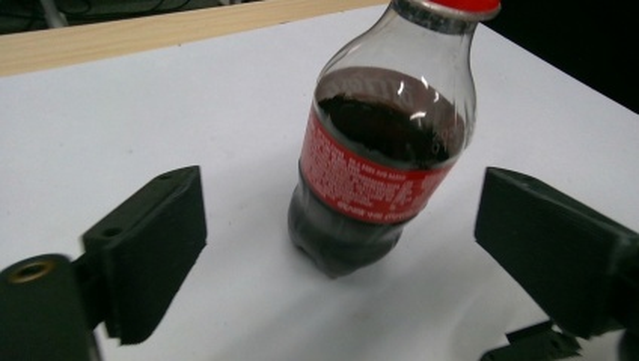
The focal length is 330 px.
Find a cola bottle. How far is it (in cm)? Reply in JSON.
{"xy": [380, 161], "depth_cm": 11.8}
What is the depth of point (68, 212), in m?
0.17
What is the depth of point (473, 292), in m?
0.19
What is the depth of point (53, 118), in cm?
21.1
